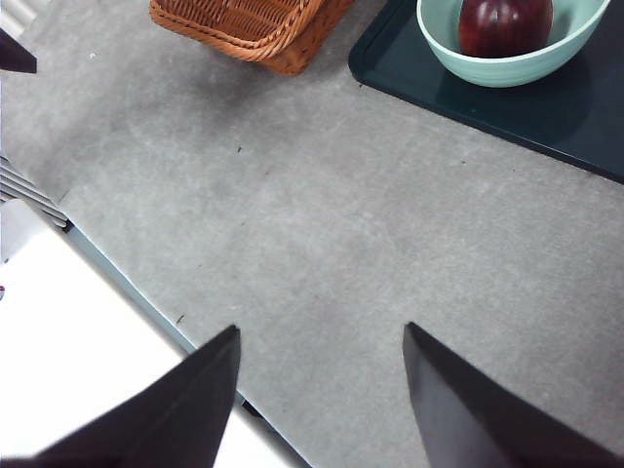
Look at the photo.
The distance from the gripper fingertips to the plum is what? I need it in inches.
About 10.4 inches

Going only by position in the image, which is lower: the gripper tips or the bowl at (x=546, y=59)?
The gripper tips

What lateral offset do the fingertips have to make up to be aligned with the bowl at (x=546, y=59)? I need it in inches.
5.5 inches to the right

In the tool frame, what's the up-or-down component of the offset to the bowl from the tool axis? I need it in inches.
2.9 inches up

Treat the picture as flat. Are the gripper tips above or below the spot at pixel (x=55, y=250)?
Below

